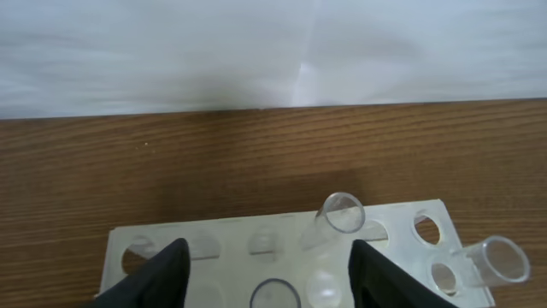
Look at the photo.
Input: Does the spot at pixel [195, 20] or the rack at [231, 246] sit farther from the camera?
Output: I think the spot at pixel [195, 20].
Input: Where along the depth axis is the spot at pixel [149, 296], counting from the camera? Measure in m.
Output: Maybe 0.069m.
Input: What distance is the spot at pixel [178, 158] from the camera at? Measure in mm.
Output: The camera is 264mm from the spot at pixel [178, 158].
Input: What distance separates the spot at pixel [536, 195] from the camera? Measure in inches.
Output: 10.6in.
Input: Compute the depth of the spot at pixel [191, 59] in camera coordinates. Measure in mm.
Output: Looks like 240mm.
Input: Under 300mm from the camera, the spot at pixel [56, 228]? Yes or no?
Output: Yes
